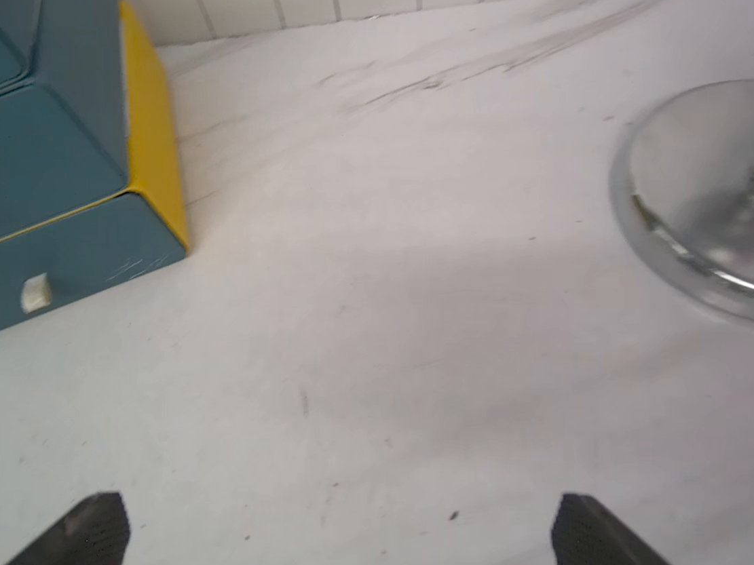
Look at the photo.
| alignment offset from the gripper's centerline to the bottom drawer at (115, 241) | 14.7 cm left, then 3.2 cm down |
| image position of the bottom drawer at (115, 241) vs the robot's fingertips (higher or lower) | higher |
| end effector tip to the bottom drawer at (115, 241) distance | 25.2 cm |
